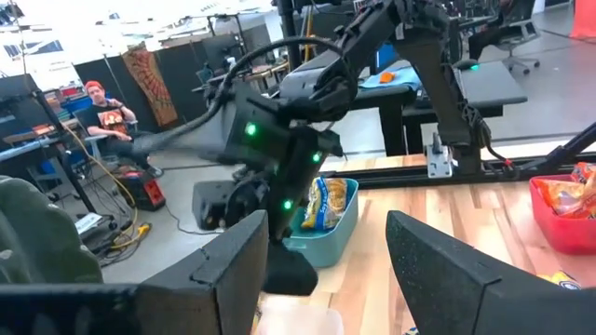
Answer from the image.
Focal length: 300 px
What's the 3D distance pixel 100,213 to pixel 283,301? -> I get 334.3 centimetres.
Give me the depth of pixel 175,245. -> Close to 243.3 centimetres.
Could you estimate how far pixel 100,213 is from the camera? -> The depth is 311.6 centimetres.
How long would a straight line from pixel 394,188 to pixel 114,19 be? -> I get 565.0 centimetres.
